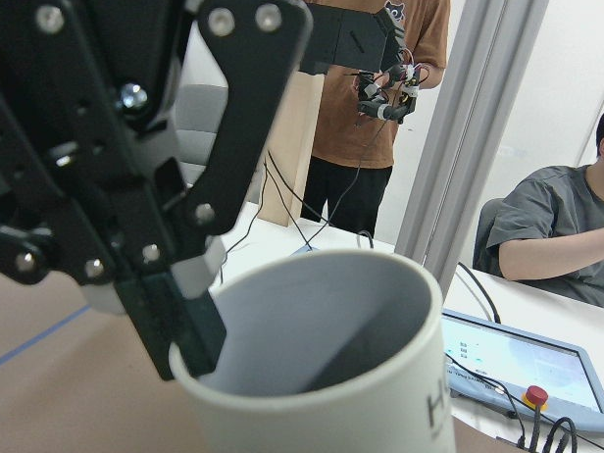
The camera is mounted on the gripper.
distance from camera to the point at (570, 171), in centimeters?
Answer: 126 centimeters
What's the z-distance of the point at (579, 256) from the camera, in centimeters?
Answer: 100 centimeters
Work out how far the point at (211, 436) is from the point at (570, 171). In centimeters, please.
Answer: 140 centimeters
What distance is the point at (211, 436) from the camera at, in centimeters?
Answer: 10 centimeters
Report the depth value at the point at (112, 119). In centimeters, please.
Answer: 9 centimeters
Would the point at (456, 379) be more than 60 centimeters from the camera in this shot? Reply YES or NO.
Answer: YES
